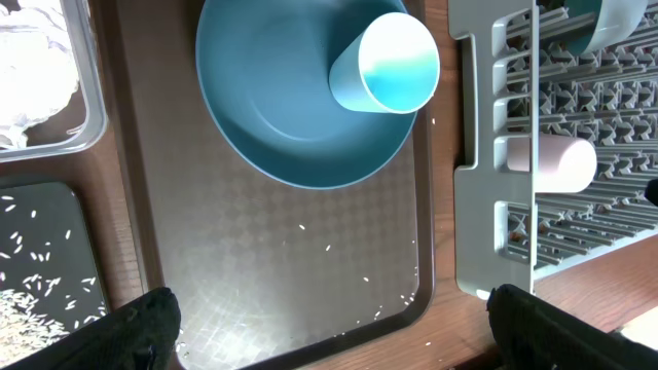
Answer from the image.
What's the depth to the point at <386, 208>?
A: 64.5 cm
B: 37.5 cm
Answer: B
What's the depth to the point at <563, 22>?
A: 5.6 cm
B: 10.6 cm
C: 38.0 cm
D: 20.0 cm
Answer: C
What's the depth to the point at <239, 178>?
A: 46.6 cm
B: 30.6 cm
C: 20.1 cm
Answer: B
What's the depth to the point at <288, 309>?
A: 16.4 cm
B: 70.0 cm
C: 8.0 cm
D: 33.9 cm
Answer: D
What's the depth to the point at <117, 144>?
A: 12.8 cm
B: 26.3 cm
Answer: B
What's the depth to the point at <101, 209>?
A: 9.9 cm
B: 16.1 cm
C: 26.3 cm
D: 6.0 cm
Answer: C
